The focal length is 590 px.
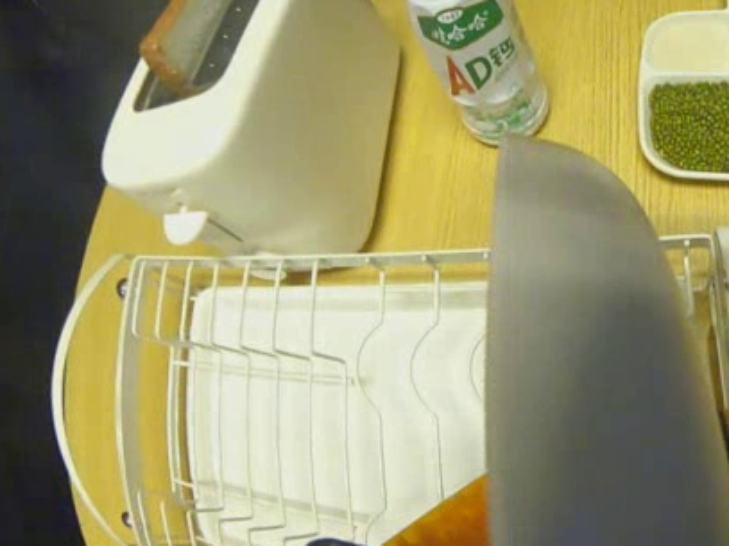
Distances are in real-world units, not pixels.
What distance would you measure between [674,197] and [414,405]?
224 millimetres

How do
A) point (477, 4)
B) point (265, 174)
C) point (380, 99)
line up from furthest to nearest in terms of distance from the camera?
1. point (380, 99)
2. point (265, 174)
3. point (477, 4)

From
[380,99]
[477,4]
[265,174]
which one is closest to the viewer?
[477,4]

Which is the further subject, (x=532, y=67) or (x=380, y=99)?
(x=380, y=99)

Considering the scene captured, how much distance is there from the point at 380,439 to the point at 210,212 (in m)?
0.180

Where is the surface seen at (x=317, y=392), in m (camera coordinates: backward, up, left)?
(-0.390, -0.089, 0.037)

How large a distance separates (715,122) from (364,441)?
331 mm

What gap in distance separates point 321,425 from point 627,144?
0.981 ft

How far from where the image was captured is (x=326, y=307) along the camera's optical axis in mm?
402

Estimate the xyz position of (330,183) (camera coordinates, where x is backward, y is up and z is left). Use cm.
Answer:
(-35.8, 5.9, 2.2)

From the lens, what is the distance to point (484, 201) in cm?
38.3

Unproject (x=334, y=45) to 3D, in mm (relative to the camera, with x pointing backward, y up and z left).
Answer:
(-356, 159, 31)

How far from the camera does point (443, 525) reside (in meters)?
0.099

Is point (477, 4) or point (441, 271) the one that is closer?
point (477, 4)

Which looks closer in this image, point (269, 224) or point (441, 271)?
point (269, 224)

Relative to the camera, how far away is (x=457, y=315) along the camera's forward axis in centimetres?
35.7

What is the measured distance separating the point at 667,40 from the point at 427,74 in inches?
7.54

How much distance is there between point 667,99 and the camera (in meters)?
0.337

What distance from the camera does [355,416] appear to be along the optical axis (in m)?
0.374

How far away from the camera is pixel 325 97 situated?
1.150ft

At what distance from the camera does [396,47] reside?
43.5 centimetres

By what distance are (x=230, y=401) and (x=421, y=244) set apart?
0.650 ft

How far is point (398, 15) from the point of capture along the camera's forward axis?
48.5 cm
